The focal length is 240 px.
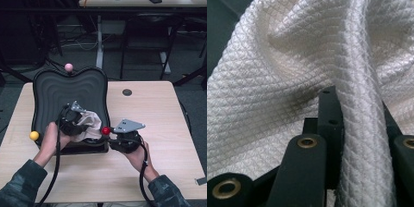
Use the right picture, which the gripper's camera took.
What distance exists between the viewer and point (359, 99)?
8.4 cm

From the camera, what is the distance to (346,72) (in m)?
0.089

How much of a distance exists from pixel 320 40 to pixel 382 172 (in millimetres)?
78

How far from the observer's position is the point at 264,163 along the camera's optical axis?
15.4 centimetres

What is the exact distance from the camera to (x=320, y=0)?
102mm

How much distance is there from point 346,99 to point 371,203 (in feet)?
0.119

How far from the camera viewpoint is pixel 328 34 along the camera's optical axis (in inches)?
4.58

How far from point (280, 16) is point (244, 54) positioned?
30mm

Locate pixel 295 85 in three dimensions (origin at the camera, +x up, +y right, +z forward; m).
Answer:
(0.011, -0.008, 0.144)

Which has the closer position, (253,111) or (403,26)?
(403,26)

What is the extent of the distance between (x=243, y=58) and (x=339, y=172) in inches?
2.97

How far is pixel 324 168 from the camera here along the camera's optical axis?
63mm

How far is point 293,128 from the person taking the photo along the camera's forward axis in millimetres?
164

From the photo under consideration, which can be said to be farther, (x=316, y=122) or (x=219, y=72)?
(x=219, y=72)

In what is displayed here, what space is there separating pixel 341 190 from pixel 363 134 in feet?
0.061

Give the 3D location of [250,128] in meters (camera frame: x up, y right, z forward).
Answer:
(-0.015, -0.036, 0.147)

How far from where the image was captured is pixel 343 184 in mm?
74

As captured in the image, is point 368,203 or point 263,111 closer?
point 368,203

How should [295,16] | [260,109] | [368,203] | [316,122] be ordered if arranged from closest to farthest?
[368,203], [316,122], [295,16], [260,109]

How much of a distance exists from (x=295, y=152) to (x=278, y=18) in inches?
3.44

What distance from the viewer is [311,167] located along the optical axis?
64 millimetres

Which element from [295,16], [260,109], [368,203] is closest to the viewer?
[368,203]

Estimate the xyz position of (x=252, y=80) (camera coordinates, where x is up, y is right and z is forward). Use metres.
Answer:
(0.013, -0.030, 0.127)
